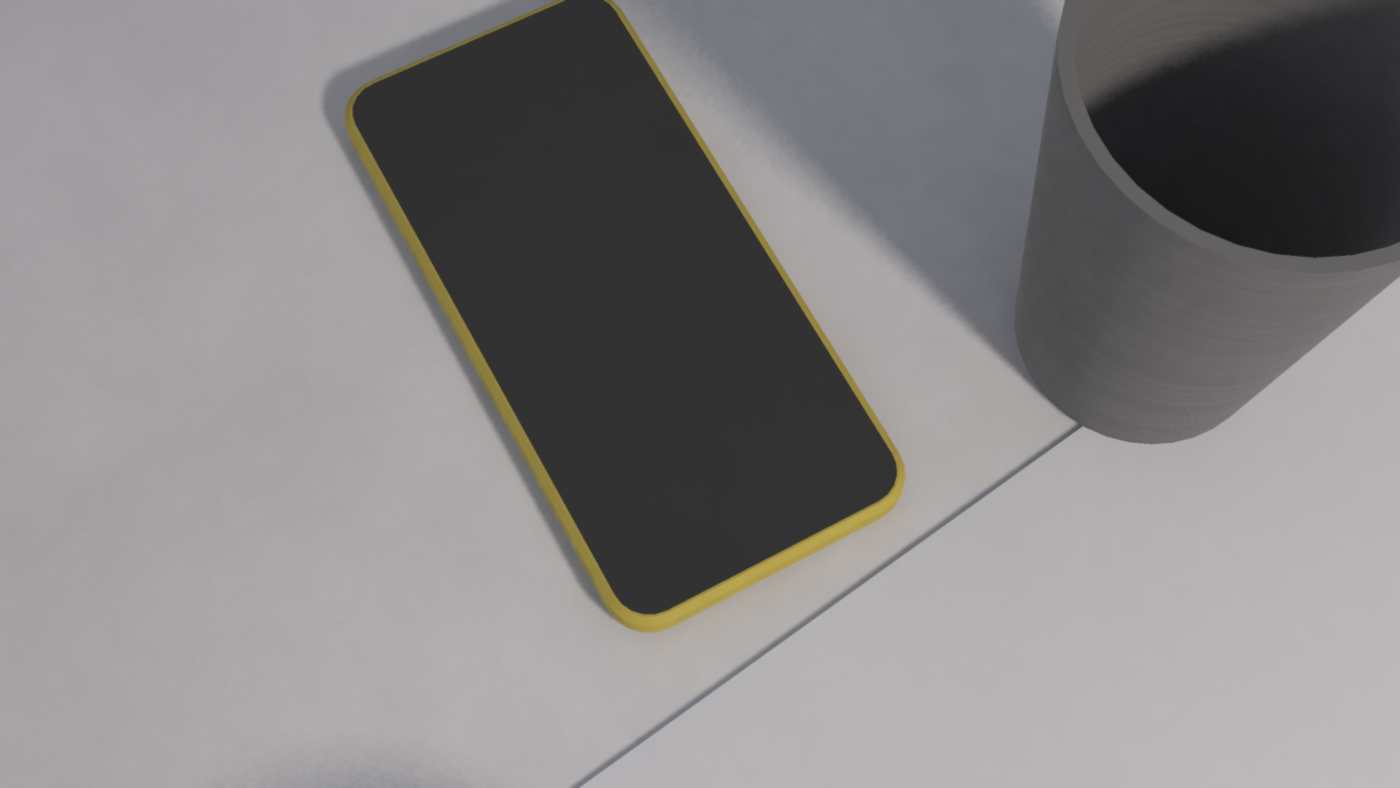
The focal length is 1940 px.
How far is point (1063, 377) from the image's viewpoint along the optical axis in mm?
421

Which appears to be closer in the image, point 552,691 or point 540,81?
point 552,691

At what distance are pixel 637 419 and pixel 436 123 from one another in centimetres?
8.8

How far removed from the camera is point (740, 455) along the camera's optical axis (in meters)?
0.423

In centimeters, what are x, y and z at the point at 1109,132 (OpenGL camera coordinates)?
(8.8, 5.6, -41.8)

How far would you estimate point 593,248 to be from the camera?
1.450ft

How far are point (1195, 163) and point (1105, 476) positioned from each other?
0.238 feet

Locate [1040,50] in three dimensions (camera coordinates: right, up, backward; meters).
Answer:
(0.084, 0.084, -0.477)

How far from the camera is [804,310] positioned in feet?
1.437

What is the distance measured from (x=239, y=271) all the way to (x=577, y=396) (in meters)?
0.086

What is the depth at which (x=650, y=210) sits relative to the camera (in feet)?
1.465

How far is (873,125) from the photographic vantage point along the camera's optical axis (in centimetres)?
46.7

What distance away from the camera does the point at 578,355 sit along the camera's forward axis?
43.1 cm

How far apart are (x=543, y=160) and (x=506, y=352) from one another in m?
0.050

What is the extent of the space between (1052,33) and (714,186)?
98 mm

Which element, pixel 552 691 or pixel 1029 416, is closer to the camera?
pixel 552 691

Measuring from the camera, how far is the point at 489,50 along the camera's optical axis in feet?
1.516

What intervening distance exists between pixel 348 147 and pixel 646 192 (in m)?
0.073

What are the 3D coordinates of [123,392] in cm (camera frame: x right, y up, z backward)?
(-12.9, 0.0, -43.3)

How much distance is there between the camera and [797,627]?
0.417m
